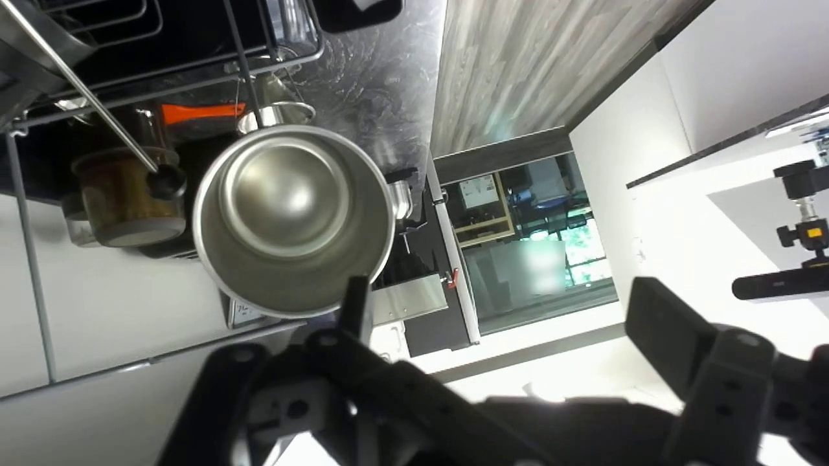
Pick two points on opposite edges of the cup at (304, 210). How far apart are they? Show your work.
True span ~ 9.3 cm
Edges: (213, 279), (371, 161)
Span in pixels = sqrt((371 - 213)**2 + (279 - 161)**2) = 197 px
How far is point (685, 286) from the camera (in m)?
3.884
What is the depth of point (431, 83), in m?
0.866
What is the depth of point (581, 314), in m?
5.158
